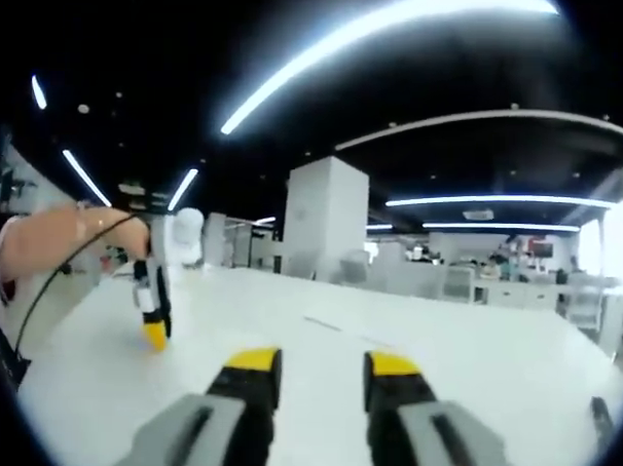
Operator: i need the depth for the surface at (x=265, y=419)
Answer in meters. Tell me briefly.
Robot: The depth of the surface at (x=265, y=419) is 0.056 m.
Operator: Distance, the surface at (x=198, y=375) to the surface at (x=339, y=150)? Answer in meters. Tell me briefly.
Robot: The 3D distance between the surface at (x=198, y=375) and the surface at (x=339, y=150) comes to 3.288 m.
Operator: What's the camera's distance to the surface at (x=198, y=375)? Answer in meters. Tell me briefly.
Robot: The z-distance from the camera to the surface at (x=198, y=375) is 0.178 m.
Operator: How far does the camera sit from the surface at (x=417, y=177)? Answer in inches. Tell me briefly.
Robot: In camera coordinates, the surface at (x=417, y=177) has a depth of 136.8 in.
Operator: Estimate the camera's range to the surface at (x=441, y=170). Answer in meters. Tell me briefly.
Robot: Seen from the camera, the surface at (x=441, y=170) lies at a depth of 3.132 m.
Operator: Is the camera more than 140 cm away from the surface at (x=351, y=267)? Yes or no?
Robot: Yes.
